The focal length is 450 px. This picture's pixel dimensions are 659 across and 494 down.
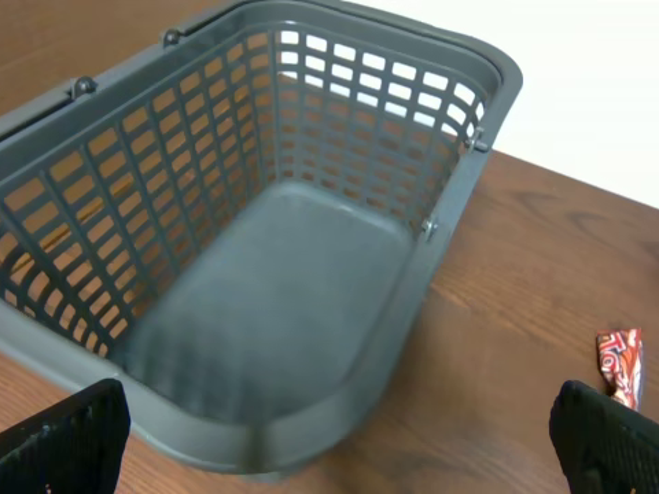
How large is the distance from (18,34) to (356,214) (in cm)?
42.8

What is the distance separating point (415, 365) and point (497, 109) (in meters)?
0.285

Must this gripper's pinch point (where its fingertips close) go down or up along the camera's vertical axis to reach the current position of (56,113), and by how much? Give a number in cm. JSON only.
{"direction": "up", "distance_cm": 13.1}

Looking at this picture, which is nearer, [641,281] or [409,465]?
[409,465]

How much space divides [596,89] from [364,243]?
1.338 feet

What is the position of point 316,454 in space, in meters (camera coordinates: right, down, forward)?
(-0.005, 0.084, 0.179)

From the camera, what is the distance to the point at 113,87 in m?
0.360

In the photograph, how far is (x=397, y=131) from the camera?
523mm

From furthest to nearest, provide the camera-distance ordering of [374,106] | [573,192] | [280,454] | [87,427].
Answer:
[573,192], [374,106], [280,454], [87,427]

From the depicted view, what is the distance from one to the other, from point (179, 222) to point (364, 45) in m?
0.276

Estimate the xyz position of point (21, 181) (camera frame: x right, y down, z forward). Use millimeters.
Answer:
(-217, -46, 315)

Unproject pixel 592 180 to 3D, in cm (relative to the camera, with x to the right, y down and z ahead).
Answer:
(43.1, -10.9, 71.9)

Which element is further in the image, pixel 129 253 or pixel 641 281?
pixel 641 281

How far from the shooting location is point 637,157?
2.167 feet

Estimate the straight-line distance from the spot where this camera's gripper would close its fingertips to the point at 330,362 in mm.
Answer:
395

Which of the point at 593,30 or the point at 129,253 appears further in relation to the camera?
the point at 593,30

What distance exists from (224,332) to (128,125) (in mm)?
233

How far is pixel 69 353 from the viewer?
0.198 metres

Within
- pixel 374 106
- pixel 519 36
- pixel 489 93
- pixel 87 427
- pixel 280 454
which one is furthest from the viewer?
pixel 519 36

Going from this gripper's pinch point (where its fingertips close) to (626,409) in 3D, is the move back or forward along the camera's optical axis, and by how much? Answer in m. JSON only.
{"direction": "back", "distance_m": 0.018}

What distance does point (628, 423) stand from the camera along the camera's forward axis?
7.3cm

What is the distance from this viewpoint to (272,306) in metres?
0.520

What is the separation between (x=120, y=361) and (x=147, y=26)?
428 mm

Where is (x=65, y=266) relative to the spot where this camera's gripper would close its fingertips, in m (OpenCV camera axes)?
(-0.224, -0.017, 0.284)

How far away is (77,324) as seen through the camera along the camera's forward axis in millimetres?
414

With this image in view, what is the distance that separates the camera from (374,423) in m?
0.456

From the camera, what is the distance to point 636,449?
7.0cm
